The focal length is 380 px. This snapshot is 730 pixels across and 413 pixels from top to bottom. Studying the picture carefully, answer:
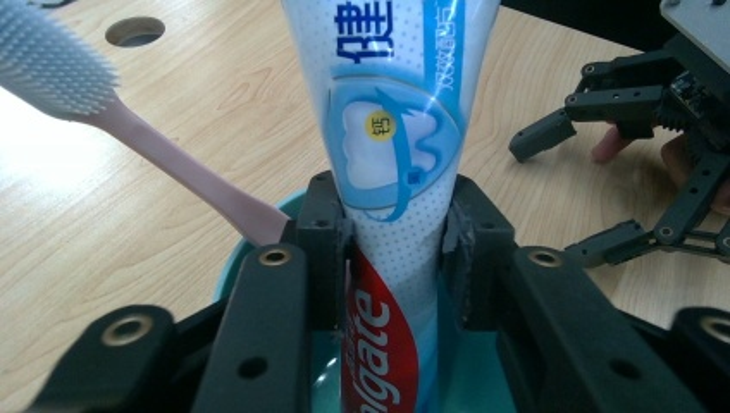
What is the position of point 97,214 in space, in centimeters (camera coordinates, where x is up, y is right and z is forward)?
(-0.4, -16.0, 22.2)

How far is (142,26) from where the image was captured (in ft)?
1.123

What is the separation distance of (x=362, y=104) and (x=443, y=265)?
0.044 meters

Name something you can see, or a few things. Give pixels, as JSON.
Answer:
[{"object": "pink toothbrush", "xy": [190, 176]}]

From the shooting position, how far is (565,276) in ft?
0.227

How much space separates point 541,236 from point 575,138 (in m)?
0.101

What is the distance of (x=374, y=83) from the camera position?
0.239 ft

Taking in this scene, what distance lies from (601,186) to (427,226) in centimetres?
22.7

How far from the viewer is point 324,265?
3.10 inches

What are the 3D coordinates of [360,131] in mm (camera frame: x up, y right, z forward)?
(16, -1, 77)

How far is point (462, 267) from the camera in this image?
0.081 m

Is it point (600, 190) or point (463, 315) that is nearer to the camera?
point (463, 315)

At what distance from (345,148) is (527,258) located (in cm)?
4.4

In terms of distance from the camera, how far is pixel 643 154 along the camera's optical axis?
0.276m

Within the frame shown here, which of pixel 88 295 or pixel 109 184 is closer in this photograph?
pixel 88 295

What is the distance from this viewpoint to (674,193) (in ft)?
0.842

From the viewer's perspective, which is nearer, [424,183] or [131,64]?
[424,183]

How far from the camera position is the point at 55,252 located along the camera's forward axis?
0.679 ft
